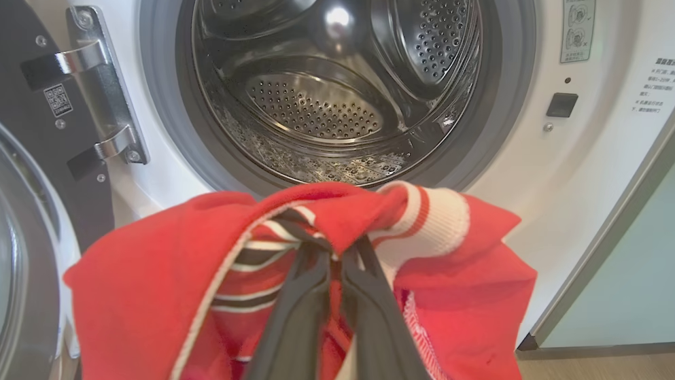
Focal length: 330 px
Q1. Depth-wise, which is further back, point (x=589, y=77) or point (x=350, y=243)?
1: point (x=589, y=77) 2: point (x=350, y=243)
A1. 1: point (x=589, y=77)

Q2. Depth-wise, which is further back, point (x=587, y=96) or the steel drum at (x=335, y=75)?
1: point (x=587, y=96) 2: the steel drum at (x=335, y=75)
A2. 2: the steel drum at (x=335, y=75)

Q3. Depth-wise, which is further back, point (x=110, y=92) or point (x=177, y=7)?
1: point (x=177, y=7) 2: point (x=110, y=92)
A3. 2: point (x=110, y=92)

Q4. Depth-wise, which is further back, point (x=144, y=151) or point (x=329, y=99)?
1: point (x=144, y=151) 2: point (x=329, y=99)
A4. 2: point (x=329, y=99)

